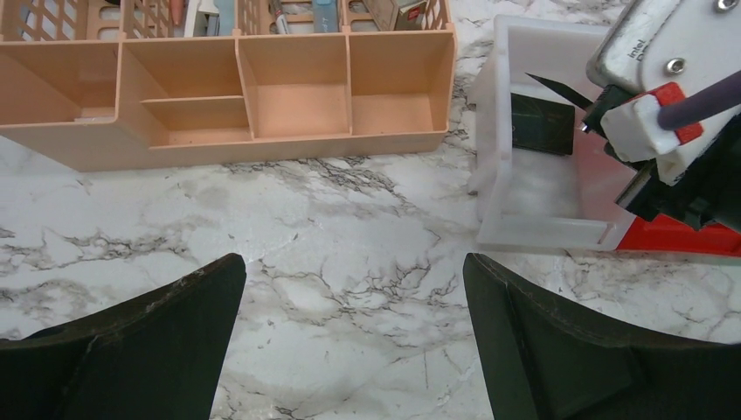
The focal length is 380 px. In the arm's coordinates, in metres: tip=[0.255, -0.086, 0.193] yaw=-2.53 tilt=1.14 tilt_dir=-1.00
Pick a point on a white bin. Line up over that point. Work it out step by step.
White bin: at (546, 206)
Spot straight below the gripper: (346, 292)
Offset right in the image ≈ 0.186 m
Offset up in the image ≈ 0.079 m
Image right, in the arm's axes = (cos(yaw), sin(yaw)) = (cos(-2.53), sin(-2.53)) = (-0.819, -0.574)
Image up, in the arm's axes = (-sin(yaw), cos(yaw)) = (0.574, -0.819)
Move = offset right × image right + offset up × image up = 0.186 × (-0.819, -0.574) + 0.079 × (0.574, -0.819) = (-0.107, -0.171) m
Target = tip + move = (0.255, -0.086) + (-0.107, -0.171) = (0.148, -0.257) m
Length of the move = √((-0.107)² + (-0.171)²) = 0.202 m
Already lined up (within 0.02 m)? 0.202 ≥ 0.02, so no
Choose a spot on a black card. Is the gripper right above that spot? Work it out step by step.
Black card: at (541, 117)
Spot straight below the gripper: (346, 292)
Offset right in the image ≈ 0.187 m
Offset up in the image ≈ 0.166 m
Image right, in the arm's axes = (cos(yaw), sin(yaw)) = (cos(-2.53), sin(-2.53)) = (-0.819, -0.574)
Image up, in the arm's axes = (-sin(yaw), cos(yaw)) = (0.574, -0.819)
Move = offset right × image right + offset up × image up = 0.187 × (-0.819, -0.574) + 0.166 × (0.574, -0.819) = (-0.058, -0.243) m
Target = tip + move = (0.255, -0.086) + (-0.058, -0.243) = (0.197, -0.329) m
Length of the move = √((-0.058)² + (-0.243)²) = 0.250 m
Lined up (within 0.02 m)? 0.250 ≥ 0.02, so no
